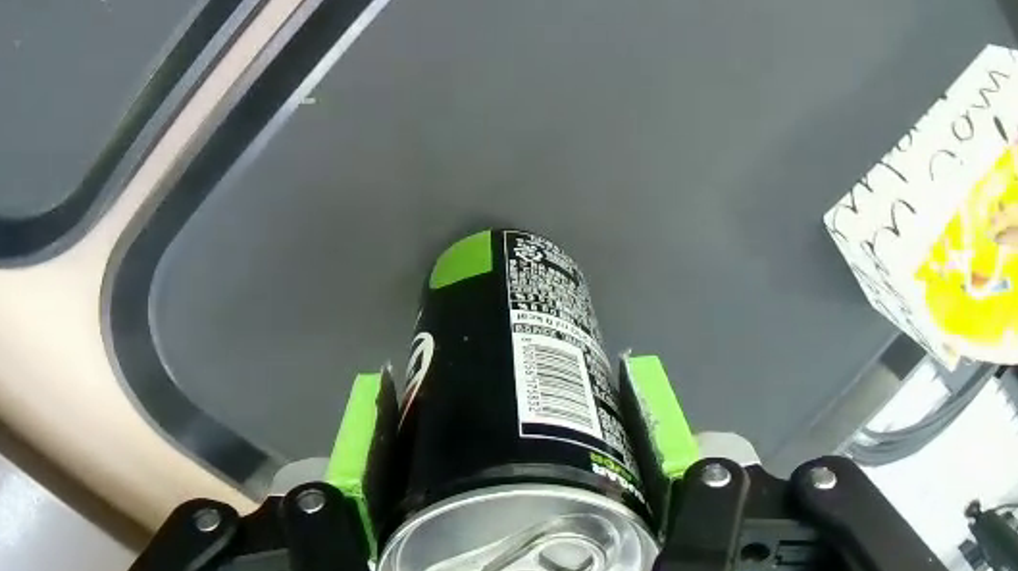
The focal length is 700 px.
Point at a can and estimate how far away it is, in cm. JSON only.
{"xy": [518, 525], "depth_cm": 9.6}
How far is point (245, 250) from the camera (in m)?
0.210
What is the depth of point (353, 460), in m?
0.109
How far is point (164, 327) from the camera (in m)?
0.214
